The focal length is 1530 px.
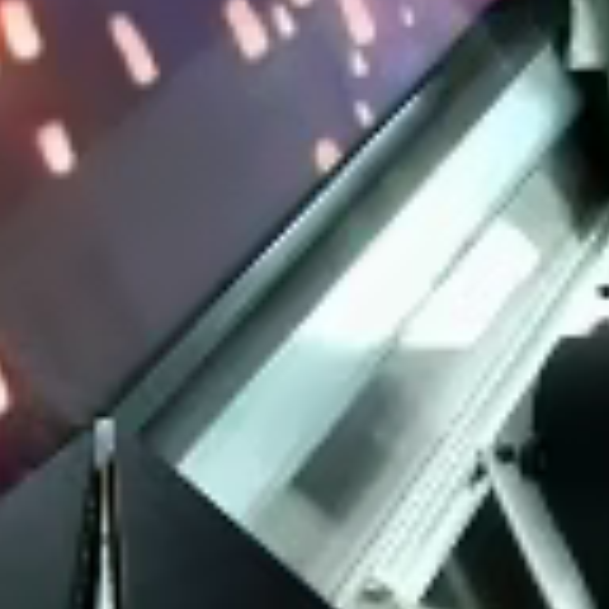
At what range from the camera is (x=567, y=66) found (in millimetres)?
774

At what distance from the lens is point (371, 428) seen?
631 mm

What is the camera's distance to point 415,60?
27.07 inches

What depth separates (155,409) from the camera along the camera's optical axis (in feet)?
1.765

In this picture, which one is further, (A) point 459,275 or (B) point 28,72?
(A) point 459,275

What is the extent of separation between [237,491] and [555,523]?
189mm

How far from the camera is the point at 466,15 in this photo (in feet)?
2.374

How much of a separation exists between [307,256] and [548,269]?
17.8 cm

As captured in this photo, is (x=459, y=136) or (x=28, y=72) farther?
(x=459, y=136)

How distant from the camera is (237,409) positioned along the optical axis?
0.562 metres

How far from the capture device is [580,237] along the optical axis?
2.551 feet

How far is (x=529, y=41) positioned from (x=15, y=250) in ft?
1.190

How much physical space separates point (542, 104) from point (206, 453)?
1.008ft

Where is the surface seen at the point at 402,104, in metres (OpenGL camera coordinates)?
(0.043, 0.088, -0.679)

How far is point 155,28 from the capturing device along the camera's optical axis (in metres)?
0.550

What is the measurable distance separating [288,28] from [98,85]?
117 millimetres

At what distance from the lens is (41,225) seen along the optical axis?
0.498m

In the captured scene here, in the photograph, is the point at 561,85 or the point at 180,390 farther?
the point at 561,85

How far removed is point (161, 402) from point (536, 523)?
8.34 inches

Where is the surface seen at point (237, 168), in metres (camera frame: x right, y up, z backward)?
(-0.025, 0.052, -0.583)

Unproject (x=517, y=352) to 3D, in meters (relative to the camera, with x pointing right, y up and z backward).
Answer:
(0.094, -0.021, -0.703)
